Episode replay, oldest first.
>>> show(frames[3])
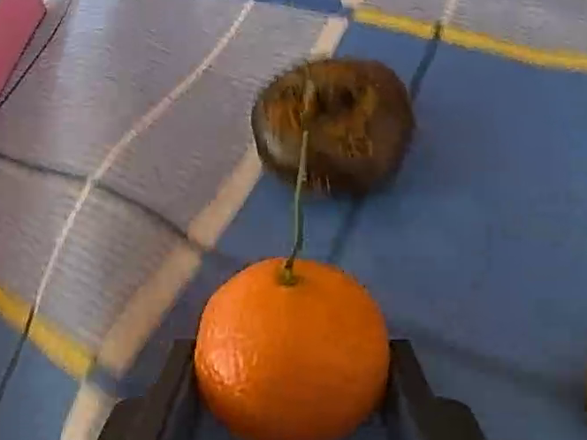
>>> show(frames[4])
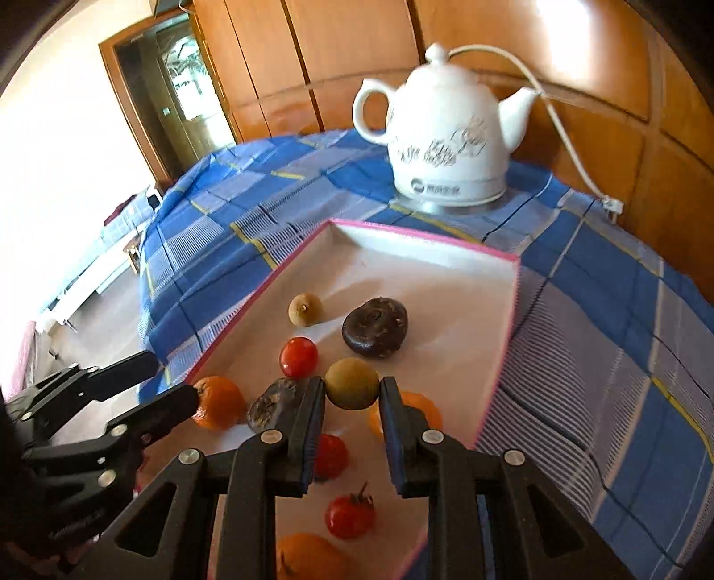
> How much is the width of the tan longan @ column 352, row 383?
0.9 inches
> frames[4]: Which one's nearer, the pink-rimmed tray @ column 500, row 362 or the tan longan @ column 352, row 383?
the tan longan
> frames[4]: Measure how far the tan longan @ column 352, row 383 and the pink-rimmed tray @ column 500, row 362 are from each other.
3.5 inches
